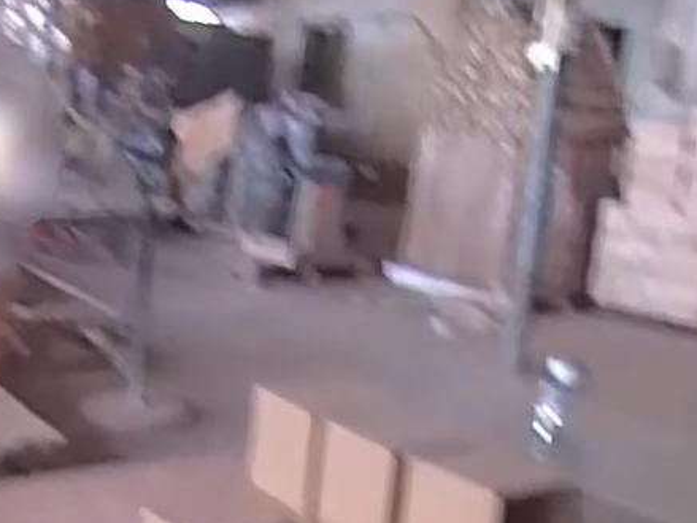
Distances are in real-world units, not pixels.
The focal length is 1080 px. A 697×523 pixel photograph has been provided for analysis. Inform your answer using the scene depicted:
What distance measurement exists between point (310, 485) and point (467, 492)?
219 mm

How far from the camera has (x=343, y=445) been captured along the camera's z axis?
1073 millimetres

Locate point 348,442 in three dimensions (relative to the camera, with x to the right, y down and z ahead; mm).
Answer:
(0, 179, 1066)

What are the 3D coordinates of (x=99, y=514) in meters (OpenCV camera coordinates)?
(-0.402, 0.407, 1.724)

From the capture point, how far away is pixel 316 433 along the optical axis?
1101mm

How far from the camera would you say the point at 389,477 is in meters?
1.024

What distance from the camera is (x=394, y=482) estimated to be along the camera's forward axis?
1020 mm

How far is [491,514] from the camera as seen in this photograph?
3.048ft

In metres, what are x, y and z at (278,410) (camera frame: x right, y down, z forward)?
(-0.075, 0.159, 1.146)

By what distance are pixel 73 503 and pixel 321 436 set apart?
2.561 ft

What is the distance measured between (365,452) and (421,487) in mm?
78

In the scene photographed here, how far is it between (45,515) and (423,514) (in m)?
0.898

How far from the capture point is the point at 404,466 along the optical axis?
1012mm

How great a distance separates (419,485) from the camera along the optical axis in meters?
0.996

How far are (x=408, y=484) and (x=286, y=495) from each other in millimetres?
187

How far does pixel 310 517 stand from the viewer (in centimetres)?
111.5

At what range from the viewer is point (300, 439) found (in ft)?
3.665
